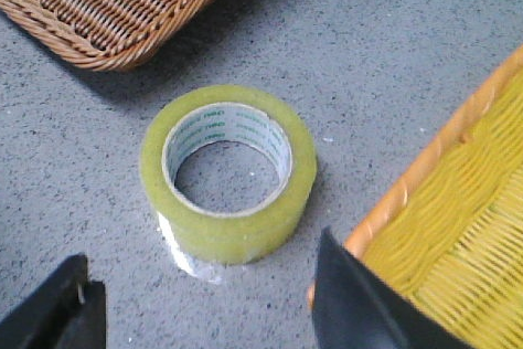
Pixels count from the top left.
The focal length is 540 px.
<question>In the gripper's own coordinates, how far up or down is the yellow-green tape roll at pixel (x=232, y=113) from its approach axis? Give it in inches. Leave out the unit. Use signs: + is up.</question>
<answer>-1.5</answer>
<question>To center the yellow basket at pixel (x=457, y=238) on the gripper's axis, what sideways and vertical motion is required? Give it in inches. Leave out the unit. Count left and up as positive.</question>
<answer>[-6.2, -4.1]</answer>
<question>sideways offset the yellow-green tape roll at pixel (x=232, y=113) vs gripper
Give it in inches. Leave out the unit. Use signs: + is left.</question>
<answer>-0.8</answer>
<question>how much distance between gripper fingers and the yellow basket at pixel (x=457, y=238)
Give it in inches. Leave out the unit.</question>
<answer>10.8</answer>
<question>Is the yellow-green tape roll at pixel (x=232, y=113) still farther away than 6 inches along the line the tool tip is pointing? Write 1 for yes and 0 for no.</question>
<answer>1</answer>
